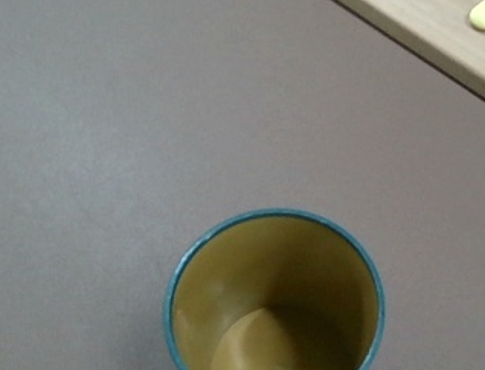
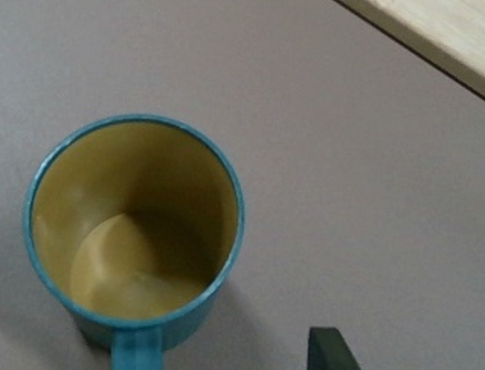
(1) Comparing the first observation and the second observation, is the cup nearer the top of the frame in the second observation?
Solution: yes
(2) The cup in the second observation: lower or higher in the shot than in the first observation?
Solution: higher
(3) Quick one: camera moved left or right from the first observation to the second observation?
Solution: right
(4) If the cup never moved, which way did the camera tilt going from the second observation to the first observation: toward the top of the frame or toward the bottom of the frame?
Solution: toward the top of the frame
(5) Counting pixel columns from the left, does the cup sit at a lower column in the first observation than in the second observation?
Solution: no
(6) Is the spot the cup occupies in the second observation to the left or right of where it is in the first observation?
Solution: left
